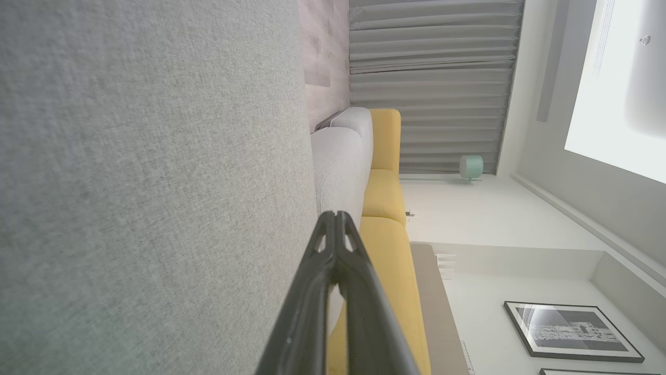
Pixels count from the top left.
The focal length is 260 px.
> How far off is the spot at pixel column 176, row 248 from whoever took this picture? (Unit: feet) Format: JSON
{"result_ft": 0.4}
> The spot at pixel column 107, row 25 — depth? (Unit: feet) Format: JSON
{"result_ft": 0.3}
> How far are the spot at pixel column 569, row 347 and the spot at pixel column 107, row 25 from each other? (Unit: feet) Format: JSON
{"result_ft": 6.9}
> depth from camera for the spot at pixel column 598, row 41
(Unit: feet) Format: JSON
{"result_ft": 6.8}
